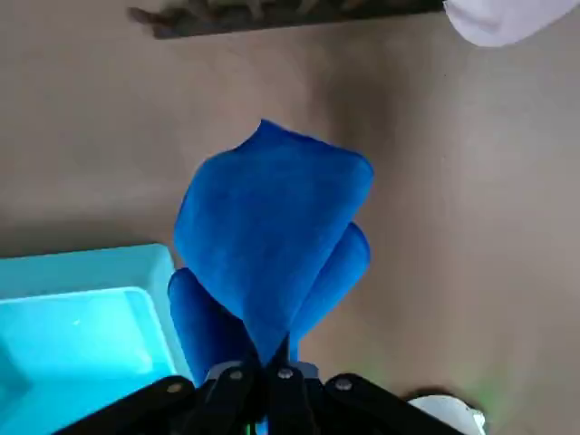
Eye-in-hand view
Quick one: depth of the point at (121,343)?
49.0 cm.

What distance is the point at (510,110) from the camera at?
37.3 cm.

What is the true 3D distance from the point at (510,110) to the point at (498,232)?
15.1 cm.

What's the camera's distance to the point at (498,232)?
43.8 cm.

Find the difference in distance from the camera, the point at (362,151) versus the point at (262,372).
27.0 cm.

depth check: the point at (262,348) vs the point at (539,272), which is farther
The point at (539,272).

